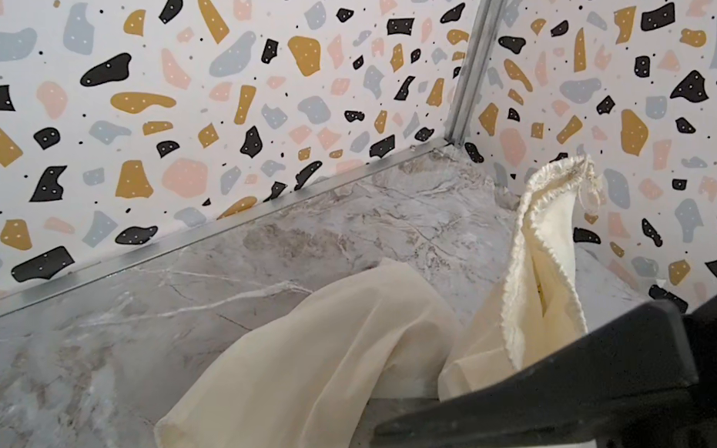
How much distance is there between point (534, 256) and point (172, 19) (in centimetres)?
41.1

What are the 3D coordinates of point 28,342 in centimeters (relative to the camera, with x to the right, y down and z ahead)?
(-31.7, 10.7, 52.6)

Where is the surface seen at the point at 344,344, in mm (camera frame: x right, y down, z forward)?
(-12, 112, 513)

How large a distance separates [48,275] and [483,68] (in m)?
0.678

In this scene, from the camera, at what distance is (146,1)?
1.643ft

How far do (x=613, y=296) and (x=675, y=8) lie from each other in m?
0.360

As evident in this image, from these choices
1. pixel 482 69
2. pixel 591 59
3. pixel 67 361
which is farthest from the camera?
pixel 482 69

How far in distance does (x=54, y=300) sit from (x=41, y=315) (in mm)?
19

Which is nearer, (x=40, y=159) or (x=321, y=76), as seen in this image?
(x=40, y=159)

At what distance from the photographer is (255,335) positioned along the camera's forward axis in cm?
48.7

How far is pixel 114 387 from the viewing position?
1.661ft

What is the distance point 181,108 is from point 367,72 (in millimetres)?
266

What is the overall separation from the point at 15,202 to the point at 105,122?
11.0 cm

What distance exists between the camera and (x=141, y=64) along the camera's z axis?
530 millimetres

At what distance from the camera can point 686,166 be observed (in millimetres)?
674

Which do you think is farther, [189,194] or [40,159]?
[189,194]

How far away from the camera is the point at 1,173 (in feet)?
1.657

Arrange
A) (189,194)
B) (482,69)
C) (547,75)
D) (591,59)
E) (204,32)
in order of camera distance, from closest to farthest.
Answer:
(204,32)
(189,194)
(591,59)
(547,75)
(482,69)

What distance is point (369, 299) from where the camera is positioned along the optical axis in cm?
52.4

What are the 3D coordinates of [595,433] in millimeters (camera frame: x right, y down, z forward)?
(59, 49, 124)

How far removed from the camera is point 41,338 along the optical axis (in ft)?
1.738

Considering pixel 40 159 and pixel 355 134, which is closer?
pixel 40 159

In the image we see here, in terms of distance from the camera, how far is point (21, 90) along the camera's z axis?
0.476 m
